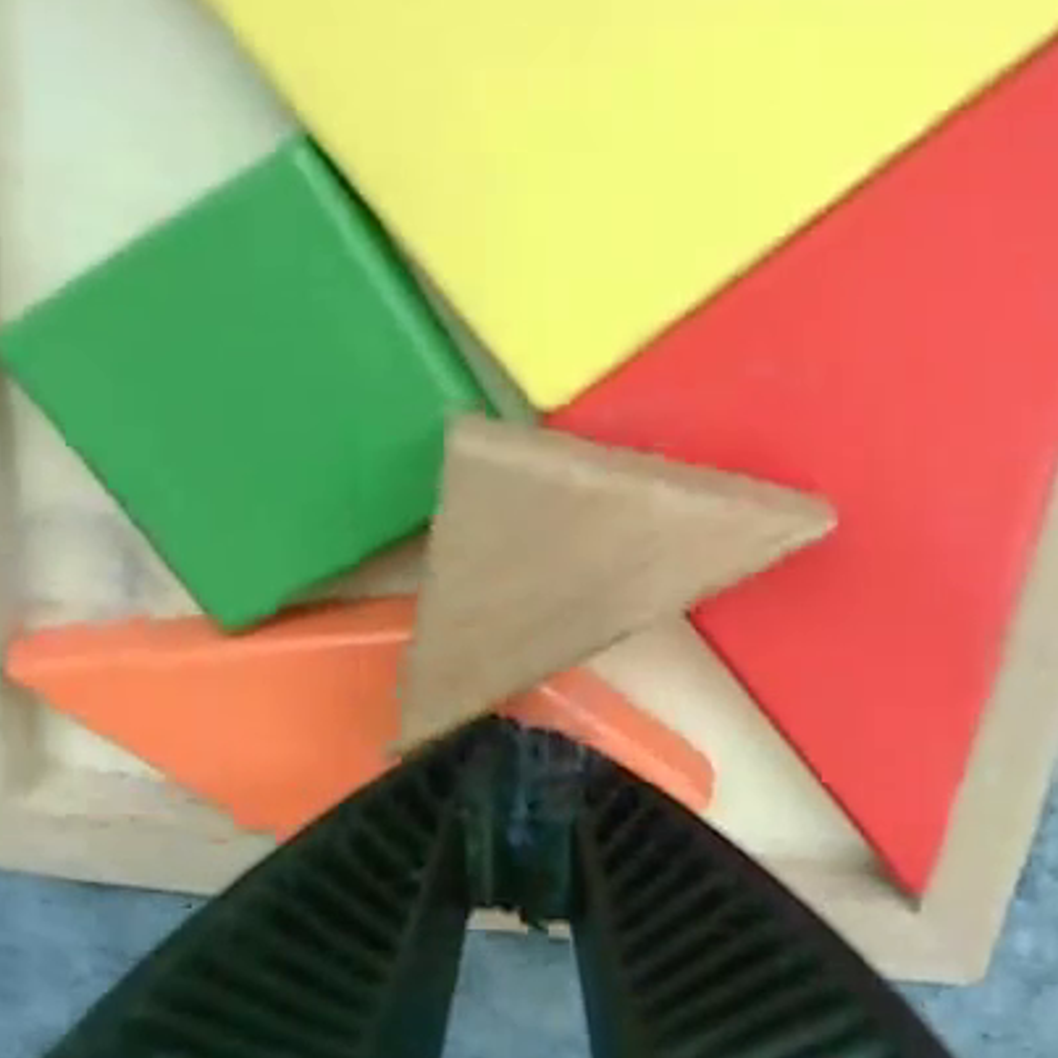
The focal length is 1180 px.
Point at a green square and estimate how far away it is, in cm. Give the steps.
Position in the image: (232, 387)
Edges: (147, 232), (364, 558)
Span in the image = sqrt((364 - 147)**2 + (558 - 232)**2) = 392 px
True span ~ 3.5 cm
Depth = focal length * true span / span in the image = 1180 * 3.5 / 392 = 10.5 cm
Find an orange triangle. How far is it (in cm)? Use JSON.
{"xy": [232, 702], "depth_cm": 12.3}
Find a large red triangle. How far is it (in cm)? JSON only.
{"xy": [967, 476], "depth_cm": 11.2}
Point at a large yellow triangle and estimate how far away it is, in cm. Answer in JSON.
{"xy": [623, 87], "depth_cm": 9.8}
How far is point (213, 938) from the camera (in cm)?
9.0
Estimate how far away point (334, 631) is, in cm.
12.0
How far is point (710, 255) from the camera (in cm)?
10.3
